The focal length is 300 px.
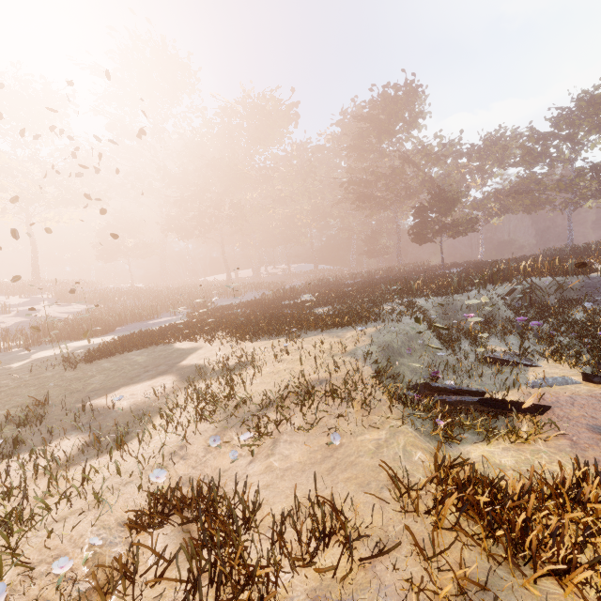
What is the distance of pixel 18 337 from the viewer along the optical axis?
18.8 m

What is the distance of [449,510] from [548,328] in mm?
10299

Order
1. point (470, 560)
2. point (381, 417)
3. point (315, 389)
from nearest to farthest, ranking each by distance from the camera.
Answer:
point (470, 560) → point (381, 417) → point (315, 389)

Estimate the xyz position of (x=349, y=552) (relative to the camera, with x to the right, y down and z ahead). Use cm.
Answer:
(52, 265, 316)

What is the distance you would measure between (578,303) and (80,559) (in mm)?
18483

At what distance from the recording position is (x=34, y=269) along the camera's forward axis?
4041 centimetres

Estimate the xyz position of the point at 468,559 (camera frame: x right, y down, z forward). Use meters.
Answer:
(1.68, 2.60, 3.02)

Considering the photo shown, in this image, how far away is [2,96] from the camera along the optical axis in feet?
114

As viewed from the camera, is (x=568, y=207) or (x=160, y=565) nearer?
(x=160, y=565)

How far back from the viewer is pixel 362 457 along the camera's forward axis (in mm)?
4746

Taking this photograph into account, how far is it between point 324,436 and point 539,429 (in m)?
3.61

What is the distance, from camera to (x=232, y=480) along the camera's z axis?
4977 millimetres

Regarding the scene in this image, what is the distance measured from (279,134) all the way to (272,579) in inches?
2653

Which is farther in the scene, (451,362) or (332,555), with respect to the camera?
(451,362)

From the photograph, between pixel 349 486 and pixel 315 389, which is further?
pixel 315 389

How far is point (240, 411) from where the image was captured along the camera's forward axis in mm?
6219

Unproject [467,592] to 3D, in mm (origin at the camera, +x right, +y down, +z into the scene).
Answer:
(1415, 2475, 2551)

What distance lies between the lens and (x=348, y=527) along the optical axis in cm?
344

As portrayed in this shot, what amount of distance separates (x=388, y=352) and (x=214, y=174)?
47.5 metres

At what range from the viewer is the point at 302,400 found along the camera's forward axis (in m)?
5.83

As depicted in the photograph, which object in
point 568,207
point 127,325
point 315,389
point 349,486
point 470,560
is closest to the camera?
point 470,560

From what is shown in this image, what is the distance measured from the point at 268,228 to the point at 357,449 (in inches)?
3054

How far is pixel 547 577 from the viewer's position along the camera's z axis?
9.18 feet
